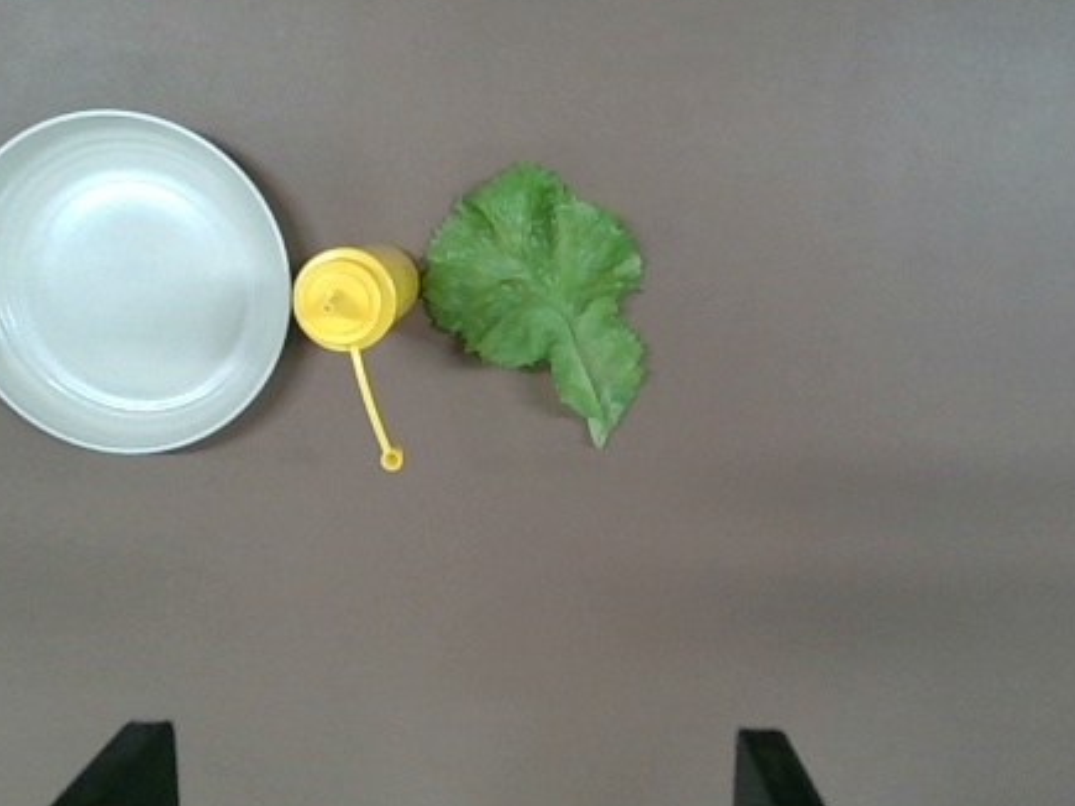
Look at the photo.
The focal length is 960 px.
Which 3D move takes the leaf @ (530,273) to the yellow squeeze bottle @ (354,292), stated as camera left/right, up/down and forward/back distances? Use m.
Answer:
0.078 m left, 0.028 m down and 0.141 m back
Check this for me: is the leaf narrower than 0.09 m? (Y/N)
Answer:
N
